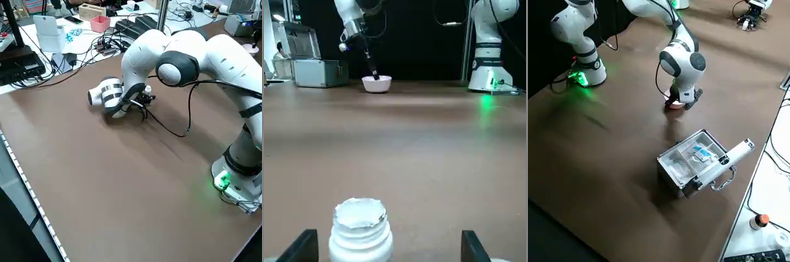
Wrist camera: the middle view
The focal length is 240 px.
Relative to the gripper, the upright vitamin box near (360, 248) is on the left.
